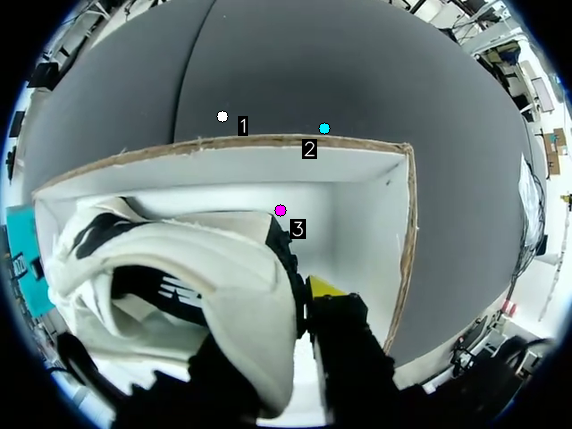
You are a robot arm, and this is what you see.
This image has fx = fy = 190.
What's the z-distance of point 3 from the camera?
6.3 in.

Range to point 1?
6.2 in.

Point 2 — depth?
6.5 in.

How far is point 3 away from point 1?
4.2 in.

